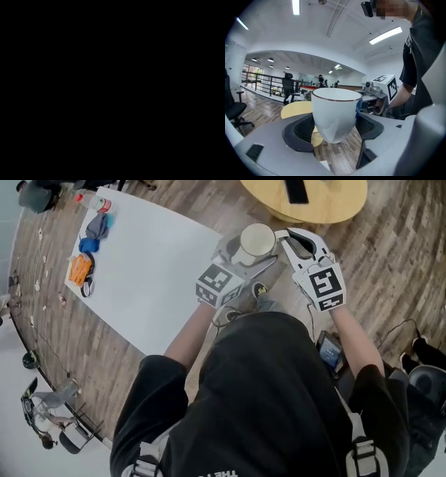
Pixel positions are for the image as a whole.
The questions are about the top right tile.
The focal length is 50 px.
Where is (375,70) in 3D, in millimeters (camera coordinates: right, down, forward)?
(2313, -1018, 2511)

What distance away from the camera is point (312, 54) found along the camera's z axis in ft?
6.193

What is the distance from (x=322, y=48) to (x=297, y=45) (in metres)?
1.163

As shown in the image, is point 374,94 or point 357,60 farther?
point 357,60

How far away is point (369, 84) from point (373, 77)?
10.745 feet

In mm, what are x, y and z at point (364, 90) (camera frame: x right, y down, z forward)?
(105, 8, 176)

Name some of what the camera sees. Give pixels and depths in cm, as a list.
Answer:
- cup (335, 113): 5.0 cm

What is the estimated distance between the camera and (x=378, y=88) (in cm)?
12.7

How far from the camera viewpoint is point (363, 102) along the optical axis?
12.3 centimetres

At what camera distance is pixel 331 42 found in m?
2.164

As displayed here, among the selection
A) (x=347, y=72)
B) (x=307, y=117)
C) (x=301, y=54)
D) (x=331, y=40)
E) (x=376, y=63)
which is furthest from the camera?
(x=347, y=72)

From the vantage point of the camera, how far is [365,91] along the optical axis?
0.534 feet

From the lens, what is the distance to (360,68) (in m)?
2.833

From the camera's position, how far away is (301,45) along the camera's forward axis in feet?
5.452

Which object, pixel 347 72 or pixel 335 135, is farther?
pixel 347 72

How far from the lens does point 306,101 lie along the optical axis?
0.742 metres

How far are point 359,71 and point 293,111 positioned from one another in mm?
3297
